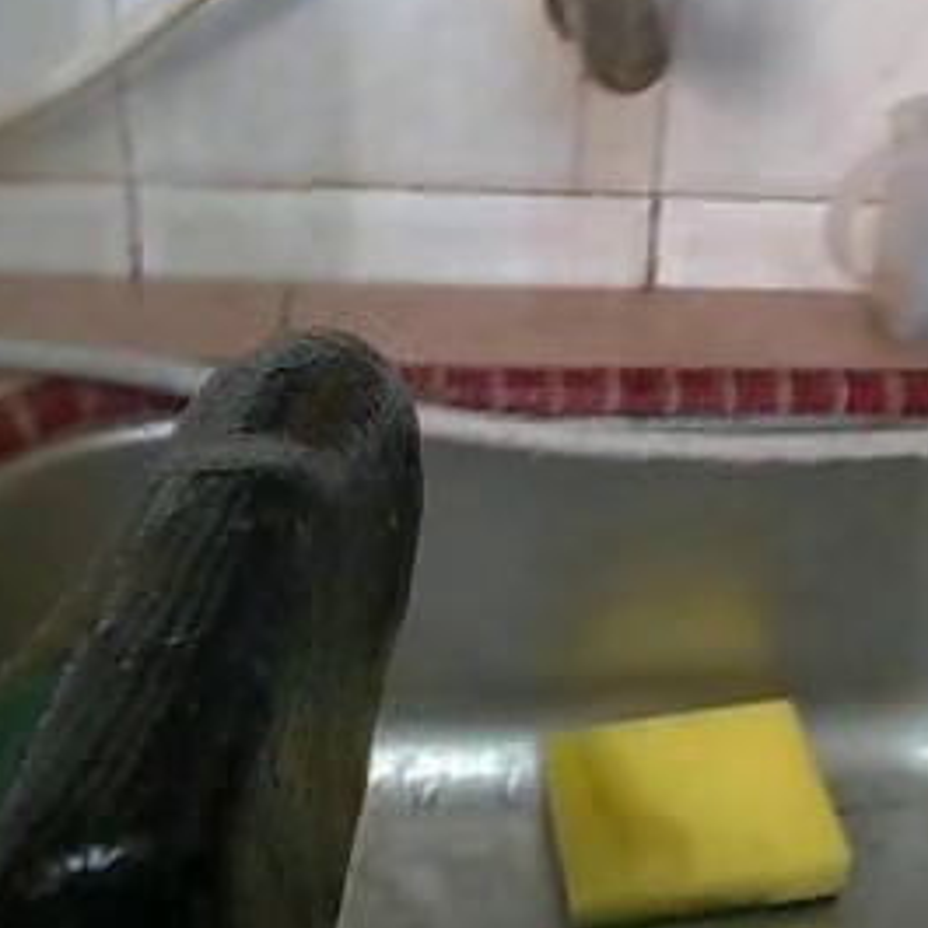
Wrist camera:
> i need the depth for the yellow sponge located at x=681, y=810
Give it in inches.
18.4 in.
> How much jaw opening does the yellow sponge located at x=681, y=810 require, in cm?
6.5 cm.
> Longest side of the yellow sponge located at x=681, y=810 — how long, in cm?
9.4 cm.
